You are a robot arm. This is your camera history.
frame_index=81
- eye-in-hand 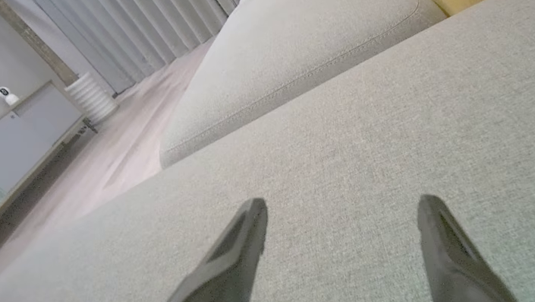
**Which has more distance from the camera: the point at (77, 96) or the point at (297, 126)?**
the point at (77, 96)

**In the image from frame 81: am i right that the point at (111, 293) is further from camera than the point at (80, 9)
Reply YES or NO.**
NO

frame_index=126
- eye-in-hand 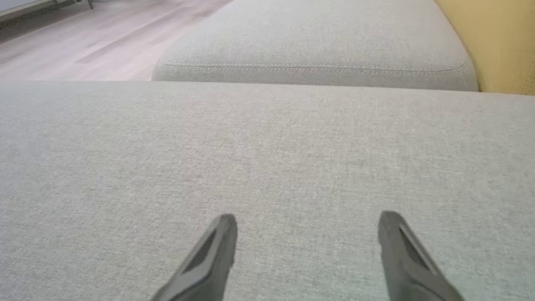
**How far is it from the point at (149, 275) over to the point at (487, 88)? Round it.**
0.6 m

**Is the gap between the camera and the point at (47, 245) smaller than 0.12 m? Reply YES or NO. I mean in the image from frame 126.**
NO

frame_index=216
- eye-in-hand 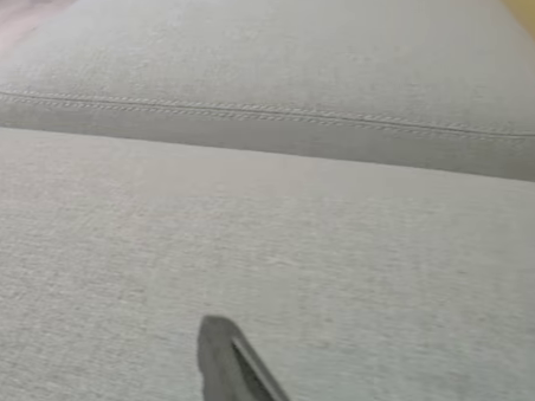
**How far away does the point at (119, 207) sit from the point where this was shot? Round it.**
0.3 m

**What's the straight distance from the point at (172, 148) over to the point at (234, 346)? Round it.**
0.3 m

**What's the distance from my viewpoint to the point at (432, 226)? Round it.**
0.3 m

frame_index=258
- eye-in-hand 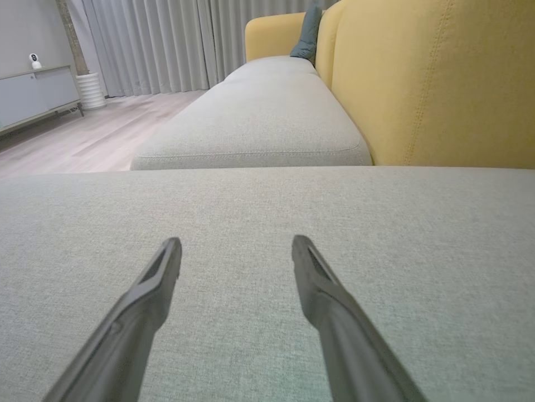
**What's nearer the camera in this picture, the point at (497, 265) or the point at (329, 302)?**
the point at (329, 302)

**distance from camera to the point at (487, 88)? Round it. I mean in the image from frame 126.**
0.5 m

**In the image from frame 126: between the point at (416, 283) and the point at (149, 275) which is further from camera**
the point at (149, 275)

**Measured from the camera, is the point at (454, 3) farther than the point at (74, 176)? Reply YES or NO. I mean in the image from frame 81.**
NO

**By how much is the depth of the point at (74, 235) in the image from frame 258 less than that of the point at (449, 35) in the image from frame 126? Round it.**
0.4 m

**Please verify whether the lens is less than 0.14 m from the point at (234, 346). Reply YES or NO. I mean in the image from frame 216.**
YES

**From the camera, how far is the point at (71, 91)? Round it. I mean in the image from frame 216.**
0.5 m

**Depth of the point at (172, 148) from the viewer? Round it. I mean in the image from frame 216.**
0.4 m

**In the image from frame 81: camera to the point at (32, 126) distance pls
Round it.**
2.8 m

